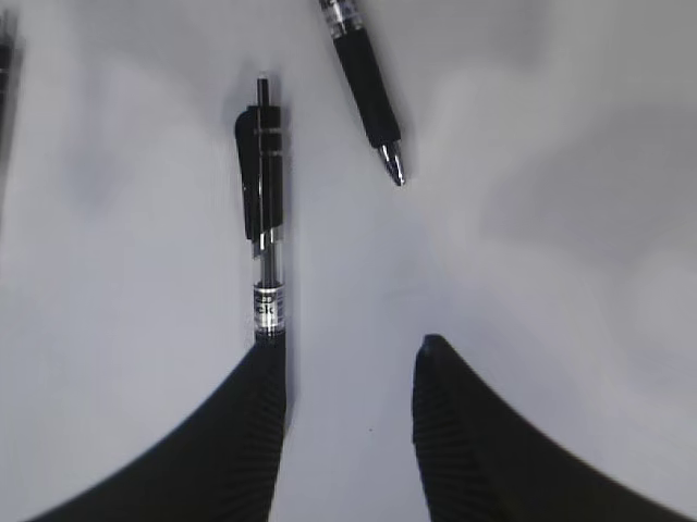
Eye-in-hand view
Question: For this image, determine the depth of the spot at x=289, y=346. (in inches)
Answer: 8.4 in

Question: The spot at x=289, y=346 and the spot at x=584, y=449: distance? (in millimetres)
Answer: 128 mm

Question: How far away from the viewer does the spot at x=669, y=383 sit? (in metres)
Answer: 0.211 m

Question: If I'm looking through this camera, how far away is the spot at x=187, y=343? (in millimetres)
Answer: 216 mm

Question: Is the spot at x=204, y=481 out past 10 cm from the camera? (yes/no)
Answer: No

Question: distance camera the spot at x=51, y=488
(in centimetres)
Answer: 23.7 cm

